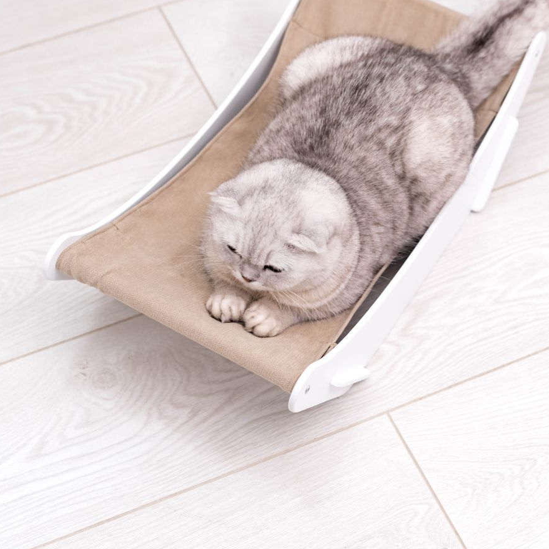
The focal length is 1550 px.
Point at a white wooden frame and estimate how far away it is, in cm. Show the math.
Position in the image: (415, 263)
Edges: (47, 275), (511, 143)
Apparent size = √((511 - 47)² + (275 - 143)²) = 482 px
Real size ≈ 39.2 cm
Depth = focal length · real size / apparent size = 1550 · 39.2 / 482 = 126.1 cm
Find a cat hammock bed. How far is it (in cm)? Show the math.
Position in the image: (220, 149)
Edges: (168, 325), (456, 14)
Apparent size = √((456 - 168)² + (325 - 14)²) = 424 px
Real size ≈ 34.2 cm
Depth = focal length · real size / apparent size = 1550 · 34.2 / 424 = 125.0 cm
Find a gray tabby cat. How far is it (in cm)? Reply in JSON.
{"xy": [358, 162], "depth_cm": 122.9}
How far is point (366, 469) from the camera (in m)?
1.208
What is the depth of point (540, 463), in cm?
121.4
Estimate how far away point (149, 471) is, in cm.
119.9
